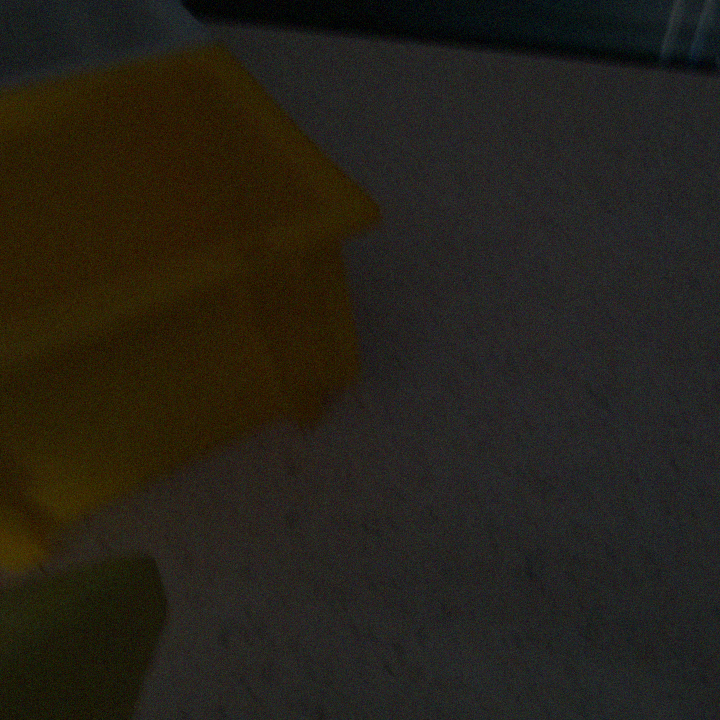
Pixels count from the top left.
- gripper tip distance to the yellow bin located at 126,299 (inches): 3.8
